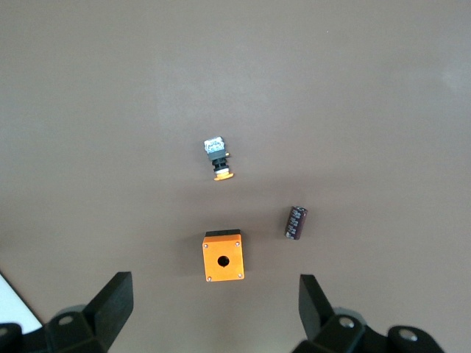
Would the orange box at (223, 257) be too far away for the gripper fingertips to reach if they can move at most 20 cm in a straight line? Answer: yes
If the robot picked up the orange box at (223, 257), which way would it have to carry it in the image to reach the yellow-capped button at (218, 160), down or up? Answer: up
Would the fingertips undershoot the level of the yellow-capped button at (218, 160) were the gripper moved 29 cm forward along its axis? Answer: yes
